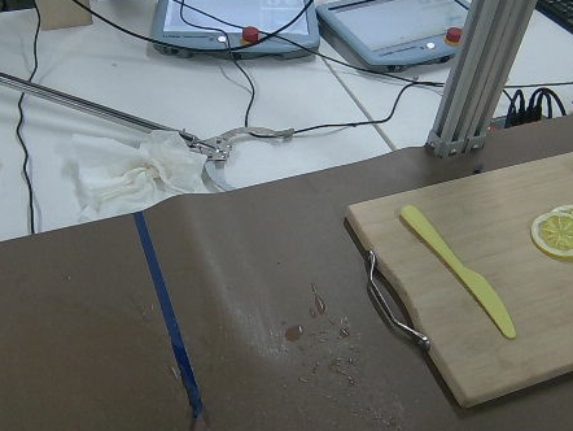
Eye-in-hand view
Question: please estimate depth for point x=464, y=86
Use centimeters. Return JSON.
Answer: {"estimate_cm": 67.3}

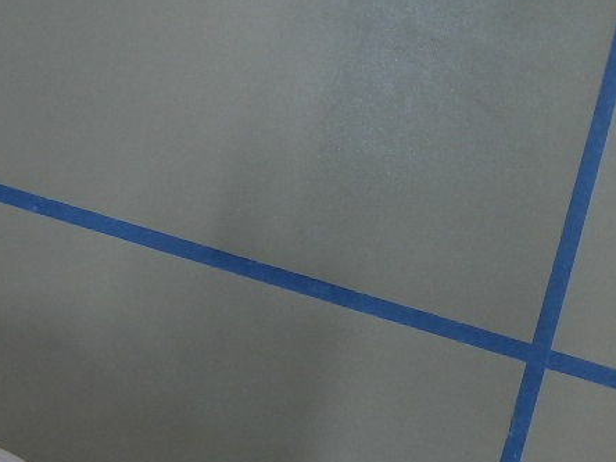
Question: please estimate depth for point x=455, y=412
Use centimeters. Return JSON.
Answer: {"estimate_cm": 34.2}

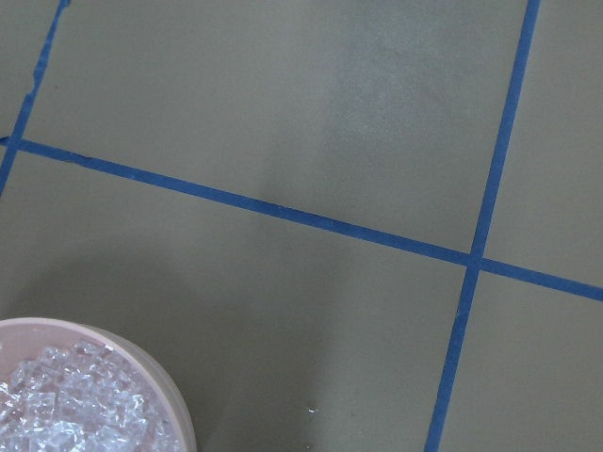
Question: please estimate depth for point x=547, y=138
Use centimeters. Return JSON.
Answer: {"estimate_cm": 35.7}

